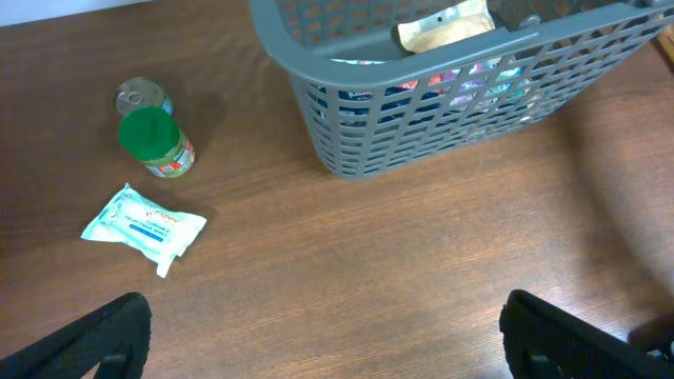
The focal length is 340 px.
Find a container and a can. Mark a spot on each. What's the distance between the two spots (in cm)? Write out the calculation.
Container: pixel (153, 138), depth ≈ 41.4 cm
Can: pixel (139, 94), depth ≈ 49.4 cm
Offset across the image ≈ 10.0 cm
Depth offset = 49.4 - 41.4 = 8.0 cm
Distance = √(offset across the image² + depth offset²) = √(10.0² + 8.0²) = 12.8 cm
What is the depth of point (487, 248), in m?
0.451
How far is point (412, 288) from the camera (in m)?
0.430
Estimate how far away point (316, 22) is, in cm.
49.0
